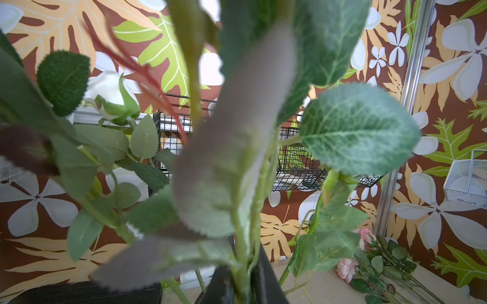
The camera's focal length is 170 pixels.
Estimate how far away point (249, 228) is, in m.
0.069
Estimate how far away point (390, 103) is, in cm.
6.3
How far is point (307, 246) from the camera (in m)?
0.184
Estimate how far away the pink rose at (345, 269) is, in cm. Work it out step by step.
True size ≈ 6.1 cm
Opposite edges: (341, 278), (351, 259)
Size in pixels = √((351 - 341)² + (278 - 259)²) = 21 px
Depth = focal length × true size / size in pixels = 170 × 6.1 / 21 = 49.4 cm
